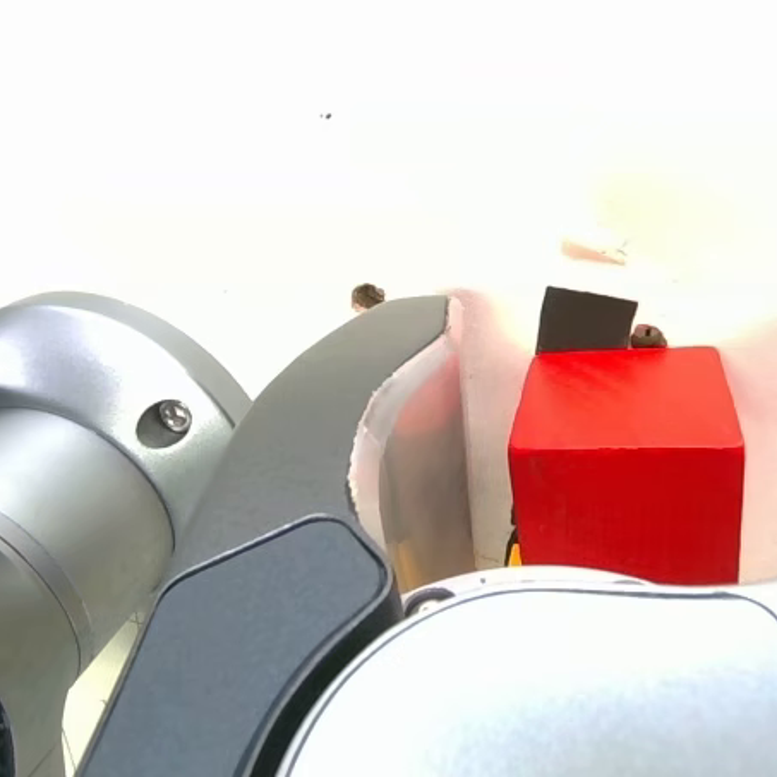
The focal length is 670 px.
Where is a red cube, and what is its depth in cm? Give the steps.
Position in the image: (628, 465)
Opposite edges: (510, 466), (743, 466)
Span in the image = 743 - 510 = 233 px
Actual span ≈ 3.9 cm
Distance from the camera = focal length * actual span / span in the image = 670 * 3.9 / 233 = 11.2 cm
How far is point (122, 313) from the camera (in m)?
0.17
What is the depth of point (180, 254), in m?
0.16
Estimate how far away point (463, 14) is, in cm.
12.8
